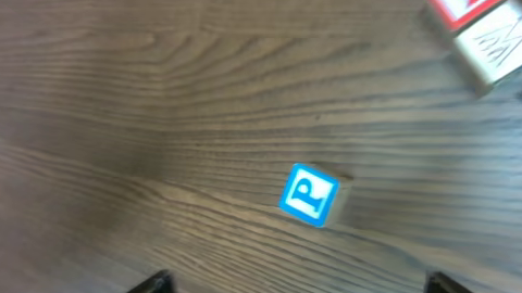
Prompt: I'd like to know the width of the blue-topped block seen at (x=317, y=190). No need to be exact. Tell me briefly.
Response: Looks like 31 millimeters.

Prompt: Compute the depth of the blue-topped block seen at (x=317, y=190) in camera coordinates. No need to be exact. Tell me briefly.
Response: Depth: 204 millimeters.

